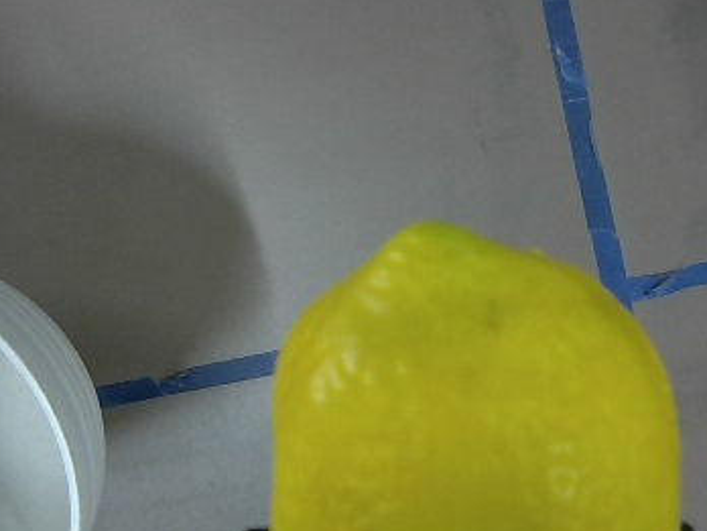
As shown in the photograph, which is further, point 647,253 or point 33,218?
point 33,218

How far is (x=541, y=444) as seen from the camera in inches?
4.70

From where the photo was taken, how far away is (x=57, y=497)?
1.329 feet

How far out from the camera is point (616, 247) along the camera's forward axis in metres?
0.358

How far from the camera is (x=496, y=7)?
0.337 m

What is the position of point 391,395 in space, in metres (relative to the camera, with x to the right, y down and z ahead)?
(0.005, 0.017, 0.121)

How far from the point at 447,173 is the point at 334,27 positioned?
6.9 cm

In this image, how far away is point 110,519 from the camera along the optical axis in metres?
0.418

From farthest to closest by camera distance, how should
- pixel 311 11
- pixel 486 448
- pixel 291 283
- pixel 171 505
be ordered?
1. pixel 171 505
2. pixel 291 283
3. pixel 311 11
4. pixel 486 448

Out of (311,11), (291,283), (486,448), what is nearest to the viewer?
(486,448)

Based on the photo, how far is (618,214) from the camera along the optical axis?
35.4 cm

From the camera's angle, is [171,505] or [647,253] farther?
[171,505]

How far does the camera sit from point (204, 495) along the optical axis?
41.0 centimetres

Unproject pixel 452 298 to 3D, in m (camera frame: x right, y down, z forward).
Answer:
(0.013, 0.004, 0.126)

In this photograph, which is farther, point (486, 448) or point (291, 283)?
point (291, 283)

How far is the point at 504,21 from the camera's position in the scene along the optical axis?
33.9cm

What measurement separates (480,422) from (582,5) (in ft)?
0.824

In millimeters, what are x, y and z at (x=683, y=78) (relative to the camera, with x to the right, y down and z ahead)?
(120, -68, 337)

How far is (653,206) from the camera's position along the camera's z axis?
13.86 inches

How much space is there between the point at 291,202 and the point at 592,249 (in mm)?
117

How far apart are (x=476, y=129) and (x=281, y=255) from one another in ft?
0.299
